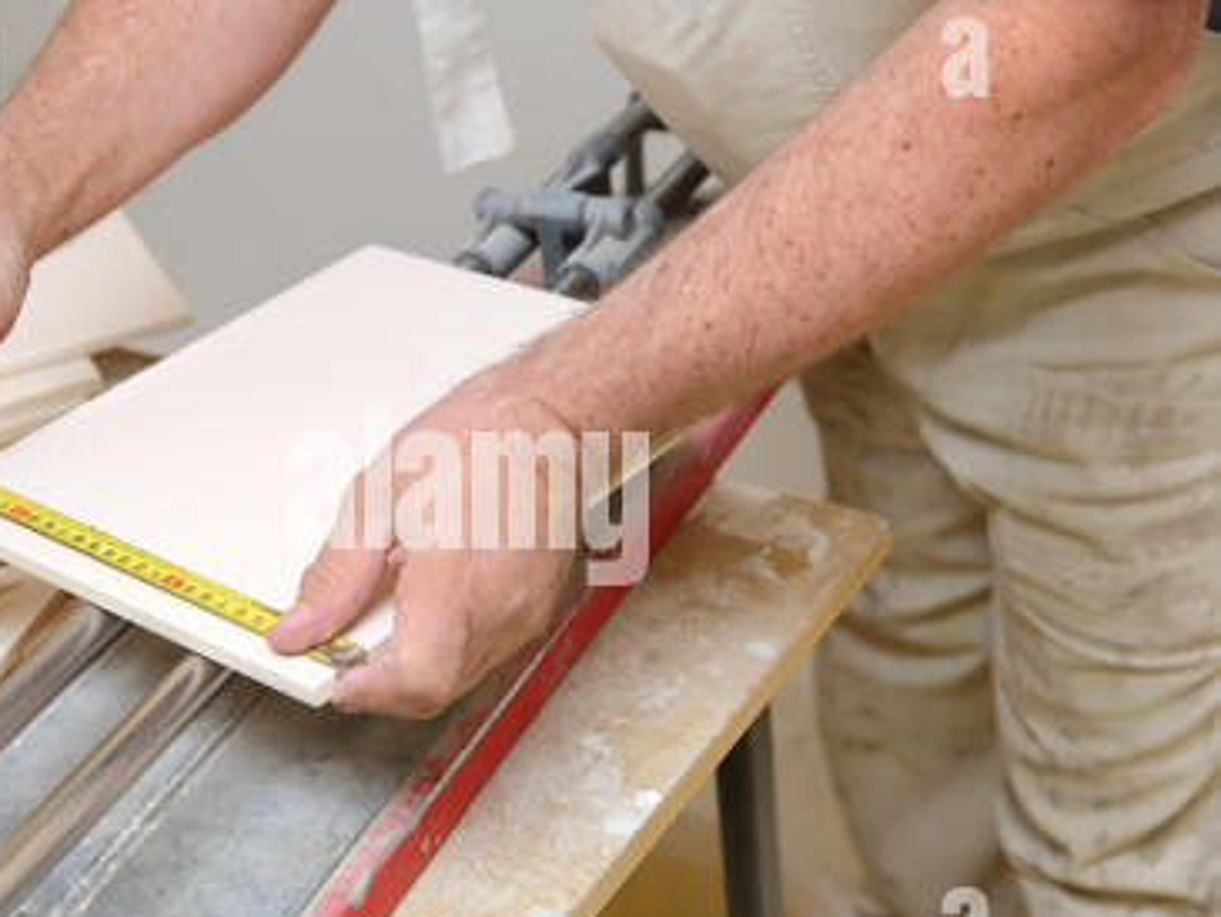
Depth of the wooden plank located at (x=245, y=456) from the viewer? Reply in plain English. 1116mm, roughly.
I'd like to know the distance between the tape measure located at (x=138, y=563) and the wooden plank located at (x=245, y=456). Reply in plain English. Looks like 87mm.
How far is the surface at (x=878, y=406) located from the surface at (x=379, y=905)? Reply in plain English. Close to 577mm.
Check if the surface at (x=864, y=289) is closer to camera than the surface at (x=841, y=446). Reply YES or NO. YES
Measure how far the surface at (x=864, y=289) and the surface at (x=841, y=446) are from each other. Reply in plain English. 497mm
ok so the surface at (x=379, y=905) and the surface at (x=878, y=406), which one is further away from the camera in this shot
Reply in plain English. It's the surface at (x=878, y=406).
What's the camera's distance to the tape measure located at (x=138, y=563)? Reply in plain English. I'd say 1056mm.
